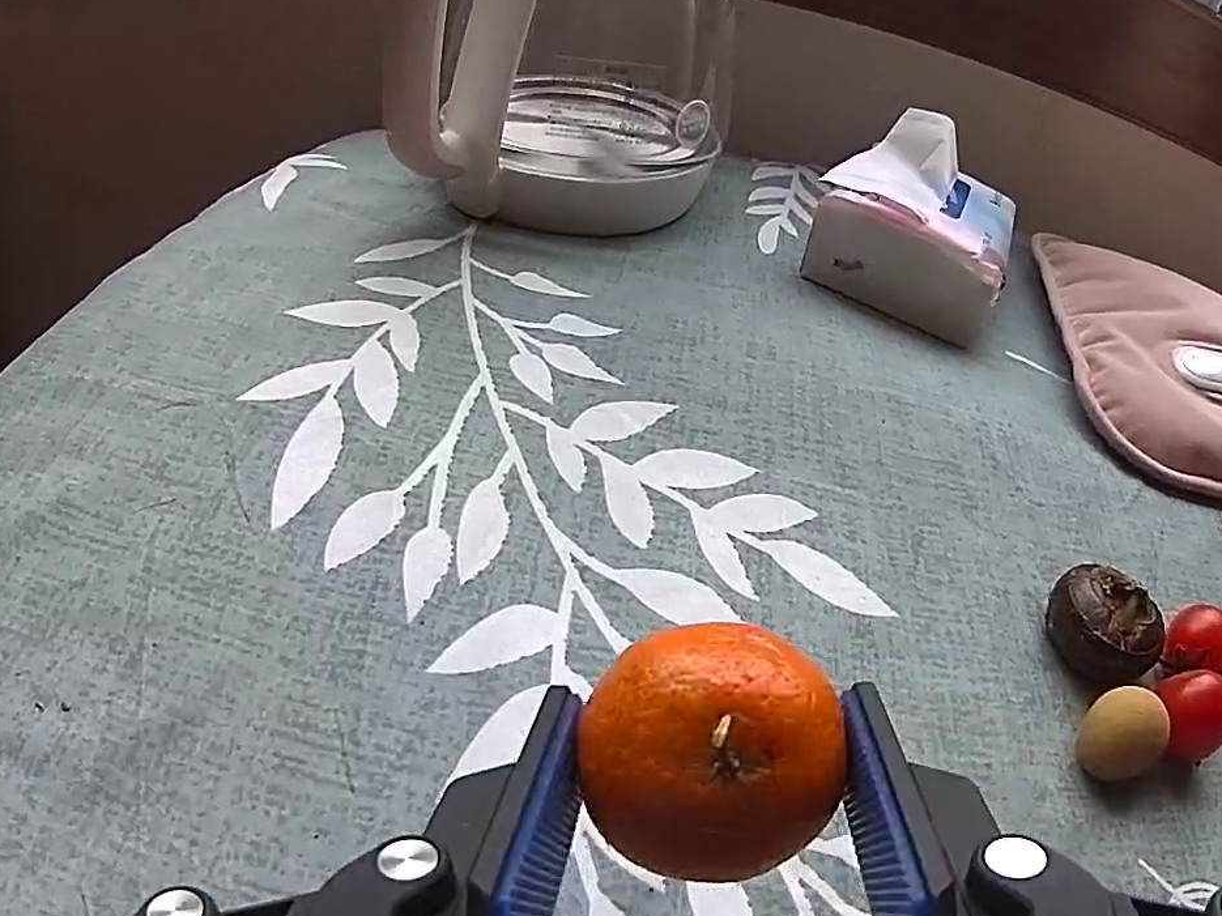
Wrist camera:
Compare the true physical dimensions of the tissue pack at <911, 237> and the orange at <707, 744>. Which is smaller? the orange
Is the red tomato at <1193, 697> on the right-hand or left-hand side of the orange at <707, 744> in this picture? right
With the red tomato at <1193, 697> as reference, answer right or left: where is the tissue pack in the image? left
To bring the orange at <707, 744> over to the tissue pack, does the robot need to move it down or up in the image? up
